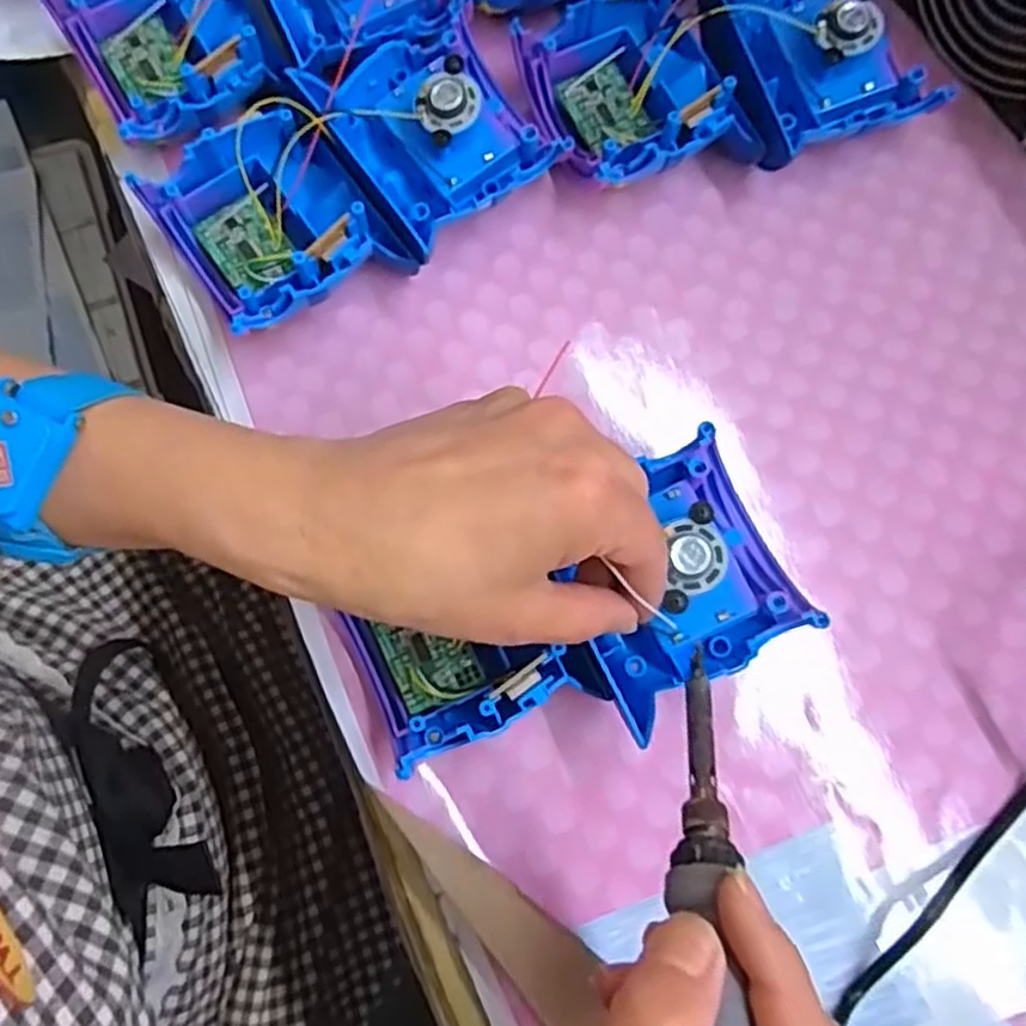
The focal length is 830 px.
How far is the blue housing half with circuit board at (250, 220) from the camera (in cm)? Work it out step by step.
Edges: (206, 132), (324, 297)
Physical span ≈ 8.3 cm
Span in the image = √((324 - 206)² + (297 - 132)²) = 203 px
Depth = focal length × physical span / span in the image = 830 × 8.3 / 203 = 33.9 cm
